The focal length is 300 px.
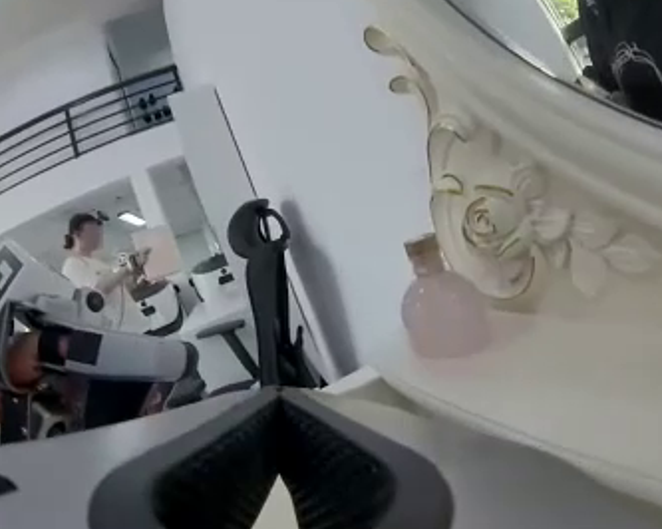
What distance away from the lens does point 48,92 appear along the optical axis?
249.8 cm

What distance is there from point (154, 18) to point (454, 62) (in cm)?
500.7

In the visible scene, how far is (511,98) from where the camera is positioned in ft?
0.595

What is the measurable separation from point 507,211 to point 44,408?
0.378 meters

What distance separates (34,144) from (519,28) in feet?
15.437

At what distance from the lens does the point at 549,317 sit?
0.246 m

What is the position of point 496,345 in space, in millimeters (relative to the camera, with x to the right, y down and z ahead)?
(145, 70, 249)

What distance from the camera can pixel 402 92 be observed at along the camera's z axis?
0.959 ft

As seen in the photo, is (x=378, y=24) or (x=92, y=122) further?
(x=92, y=122)

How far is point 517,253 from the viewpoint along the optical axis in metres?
0.244

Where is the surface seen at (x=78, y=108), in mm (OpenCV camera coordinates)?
(-3176, -2015, 2719)

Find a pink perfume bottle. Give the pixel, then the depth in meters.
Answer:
[446, 305], 0.259 meters

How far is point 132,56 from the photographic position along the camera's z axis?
9.677 feet

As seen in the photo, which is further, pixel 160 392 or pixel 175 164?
pixel 175 164

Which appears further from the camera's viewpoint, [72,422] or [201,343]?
[201,343]

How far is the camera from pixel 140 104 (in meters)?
3.068

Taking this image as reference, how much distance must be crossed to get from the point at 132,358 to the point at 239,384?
1288 millimetres

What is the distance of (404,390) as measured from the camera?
0.249 meters
